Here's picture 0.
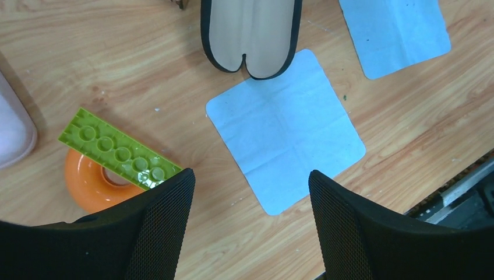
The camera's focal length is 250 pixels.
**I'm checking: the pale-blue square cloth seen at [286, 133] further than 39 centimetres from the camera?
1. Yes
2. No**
2

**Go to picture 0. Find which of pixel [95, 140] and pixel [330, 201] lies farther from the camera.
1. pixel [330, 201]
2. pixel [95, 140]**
2

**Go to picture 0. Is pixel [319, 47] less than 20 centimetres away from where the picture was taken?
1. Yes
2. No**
2

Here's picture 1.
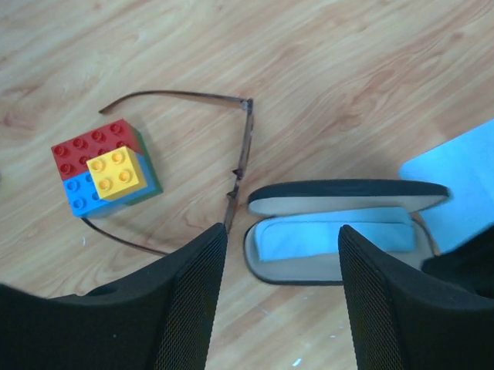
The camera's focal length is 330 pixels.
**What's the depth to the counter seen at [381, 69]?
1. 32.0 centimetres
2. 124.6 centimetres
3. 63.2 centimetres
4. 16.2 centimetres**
1

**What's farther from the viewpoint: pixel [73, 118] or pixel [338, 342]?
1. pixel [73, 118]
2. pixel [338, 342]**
1

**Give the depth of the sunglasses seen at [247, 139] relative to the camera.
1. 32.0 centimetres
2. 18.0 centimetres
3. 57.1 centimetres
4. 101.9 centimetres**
1

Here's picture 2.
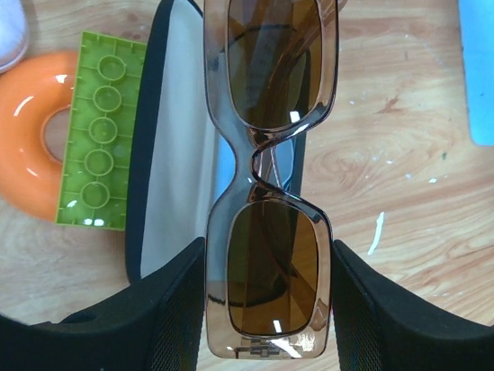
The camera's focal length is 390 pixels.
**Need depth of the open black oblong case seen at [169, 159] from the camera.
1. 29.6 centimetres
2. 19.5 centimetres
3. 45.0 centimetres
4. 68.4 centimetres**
2

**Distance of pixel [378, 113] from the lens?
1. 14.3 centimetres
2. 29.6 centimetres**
2

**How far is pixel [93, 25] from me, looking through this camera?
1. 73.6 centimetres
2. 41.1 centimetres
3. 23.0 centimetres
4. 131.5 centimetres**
3

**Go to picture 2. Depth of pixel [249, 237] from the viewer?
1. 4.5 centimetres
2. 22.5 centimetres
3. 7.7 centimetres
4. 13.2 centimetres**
4

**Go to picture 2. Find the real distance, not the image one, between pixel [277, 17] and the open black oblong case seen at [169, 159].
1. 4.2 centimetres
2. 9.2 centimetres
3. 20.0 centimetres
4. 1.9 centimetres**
2

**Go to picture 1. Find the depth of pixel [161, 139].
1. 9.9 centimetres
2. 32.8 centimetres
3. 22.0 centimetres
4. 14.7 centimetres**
2

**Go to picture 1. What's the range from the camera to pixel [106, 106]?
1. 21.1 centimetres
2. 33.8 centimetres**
2

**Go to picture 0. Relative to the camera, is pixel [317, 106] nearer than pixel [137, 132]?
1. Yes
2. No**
2

